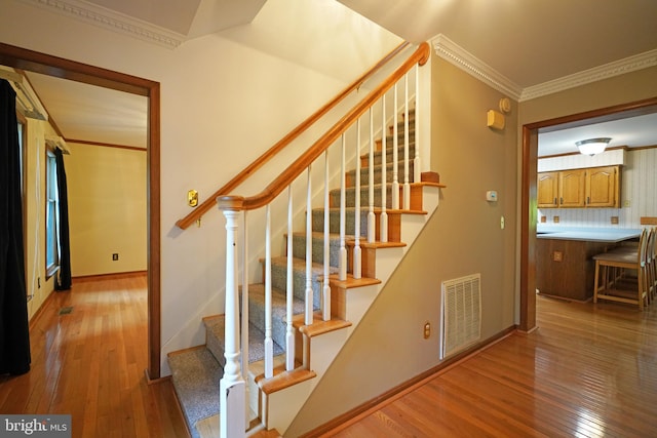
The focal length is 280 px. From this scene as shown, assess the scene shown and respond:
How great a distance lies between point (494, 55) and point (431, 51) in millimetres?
630

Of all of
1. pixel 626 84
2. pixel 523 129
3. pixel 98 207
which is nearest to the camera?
pixel 626 84

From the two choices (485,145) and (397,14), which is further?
(485,145)

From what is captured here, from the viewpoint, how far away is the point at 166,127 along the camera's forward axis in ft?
6.27

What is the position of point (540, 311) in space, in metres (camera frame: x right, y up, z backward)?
(2.72, -1.19, -3.58)

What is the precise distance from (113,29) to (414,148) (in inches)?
85.8

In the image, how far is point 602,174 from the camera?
5359mm

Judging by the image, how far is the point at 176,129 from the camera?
1949 millimetres

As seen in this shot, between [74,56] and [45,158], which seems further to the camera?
[45,158]

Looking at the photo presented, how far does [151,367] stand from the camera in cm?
188

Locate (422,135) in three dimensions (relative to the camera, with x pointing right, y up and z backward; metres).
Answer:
(0.68, 0.60, -2.03)

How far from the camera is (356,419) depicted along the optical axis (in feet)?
5.32

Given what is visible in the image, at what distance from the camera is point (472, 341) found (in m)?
2.38

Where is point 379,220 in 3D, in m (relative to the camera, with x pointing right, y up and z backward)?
(0.34, -0.01, -1.88)

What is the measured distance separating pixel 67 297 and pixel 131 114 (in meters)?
2.72

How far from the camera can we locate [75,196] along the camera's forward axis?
487 centimetres

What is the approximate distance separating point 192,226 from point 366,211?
1.27 meters

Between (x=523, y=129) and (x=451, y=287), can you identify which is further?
(x=523, y=129)

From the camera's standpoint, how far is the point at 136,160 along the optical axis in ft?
17.4

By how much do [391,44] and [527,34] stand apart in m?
1.62

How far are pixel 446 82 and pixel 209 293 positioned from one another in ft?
7.88

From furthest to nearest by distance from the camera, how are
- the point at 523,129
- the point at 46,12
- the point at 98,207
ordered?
1. the point at 98,207
2. the point at 523,129
3. the point at 46,12

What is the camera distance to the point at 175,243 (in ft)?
6.43
